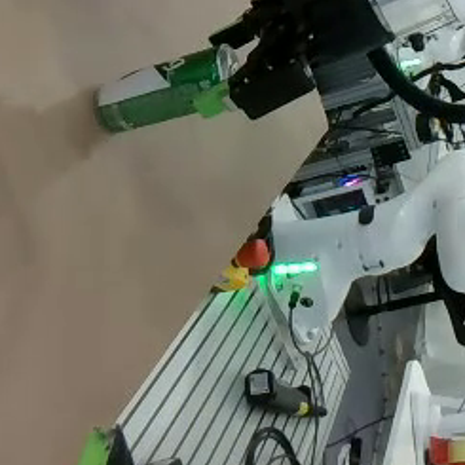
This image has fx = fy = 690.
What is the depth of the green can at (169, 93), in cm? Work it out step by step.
Real span ≈ 5.2 cm
Edge pixels: (162, 62), (175, 116)
Apparent span = √((175 - 162)² + (116 - 62)²) = 56 px
Depth = focal length × real span / apparent span = 690 × 5.2 / 56 = 64.1 cm
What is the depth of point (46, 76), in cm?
59.2
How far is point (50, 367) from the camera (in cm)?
51.7
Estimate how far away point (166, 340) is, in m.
0.697
